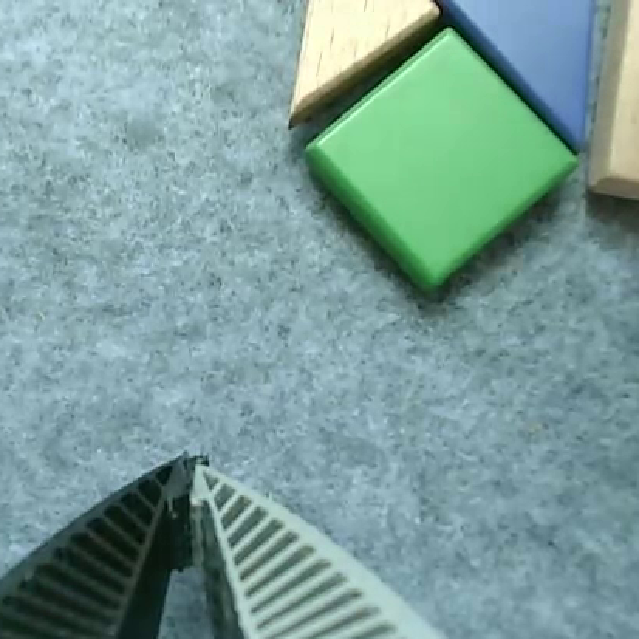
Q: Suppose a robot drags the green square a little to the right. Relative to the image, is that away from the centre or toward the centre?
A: away from the centre
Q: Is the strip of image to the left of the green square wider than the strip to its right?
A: yes
